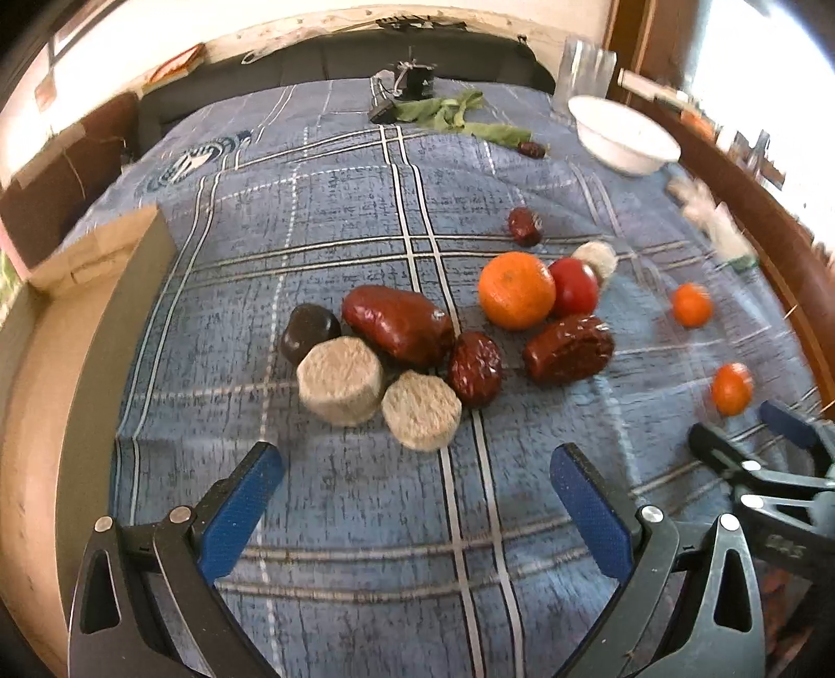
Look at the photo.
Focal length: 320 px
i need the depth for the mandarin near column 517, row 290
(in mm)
127 millimetres

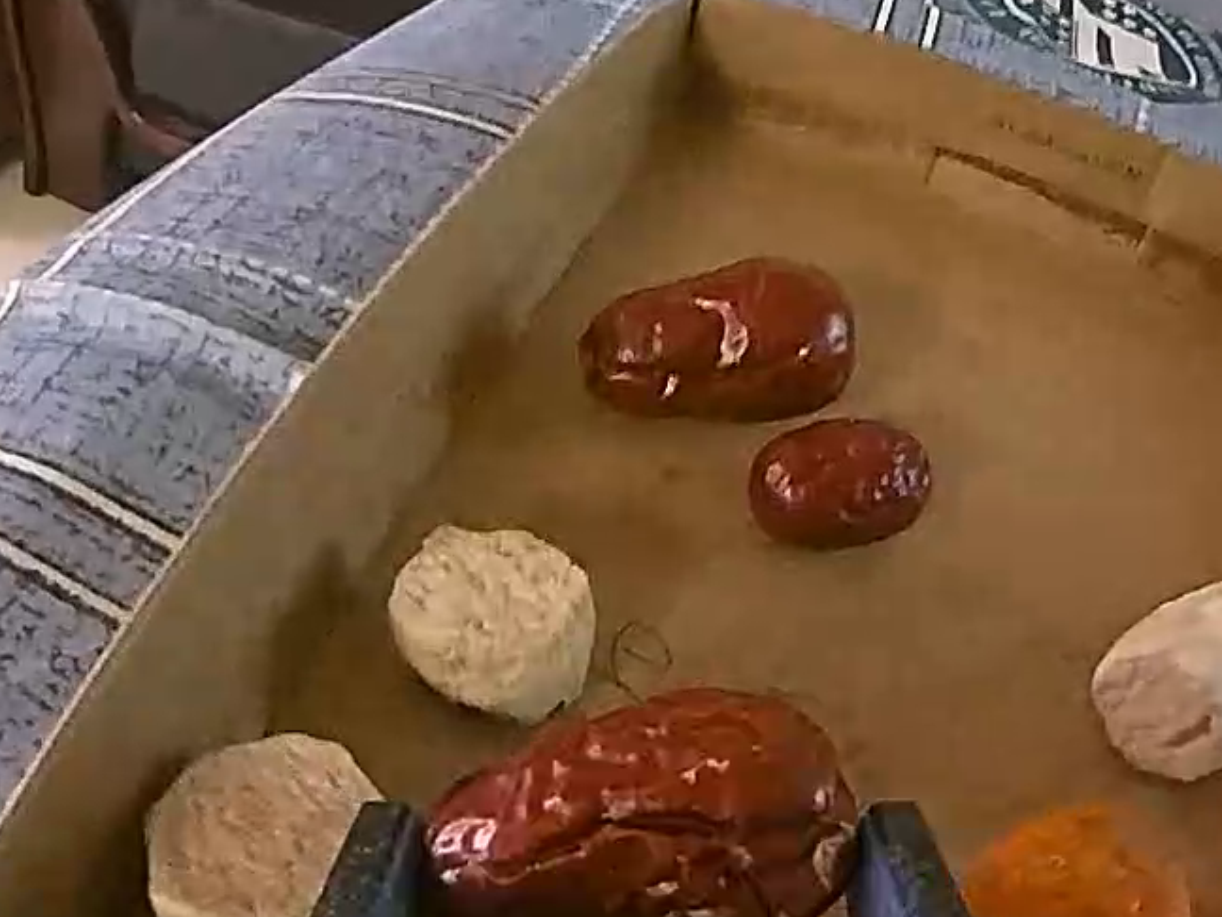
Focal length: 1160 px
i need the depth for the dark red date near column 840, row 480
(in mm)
184 millimetres

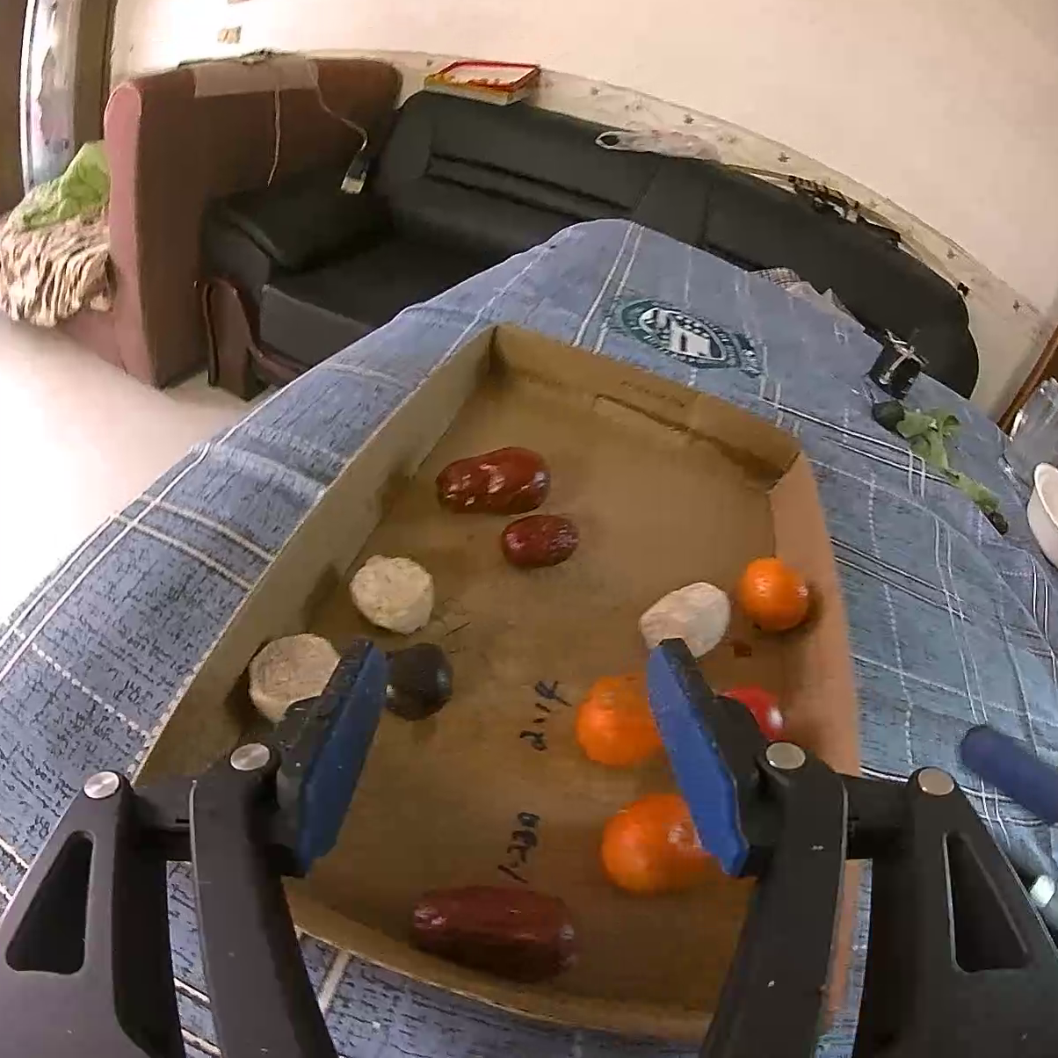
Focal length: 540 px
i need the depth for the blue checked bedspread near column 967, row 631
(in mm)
269 millimetres

